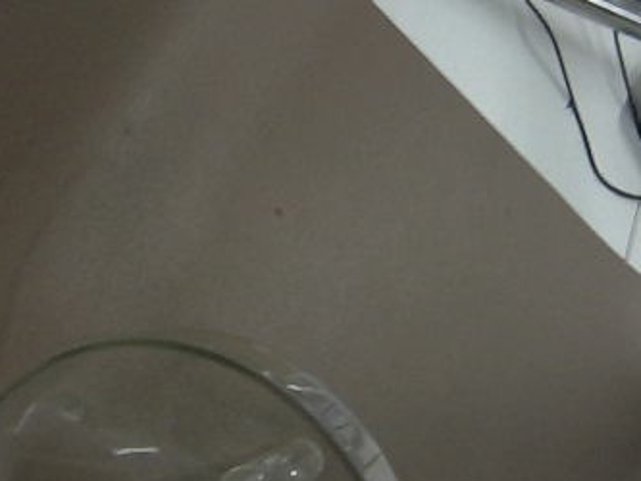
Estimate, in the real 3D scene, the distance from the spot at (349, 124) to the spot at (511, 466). I'd say 14.8cm.
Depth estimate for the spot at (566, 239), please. Somewhere near 41.1cm.
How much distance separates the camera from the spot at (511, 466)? 35.1cm or so.
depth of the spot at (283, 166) Close to 31.9cm.
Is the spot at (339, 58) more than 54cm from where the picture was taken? no
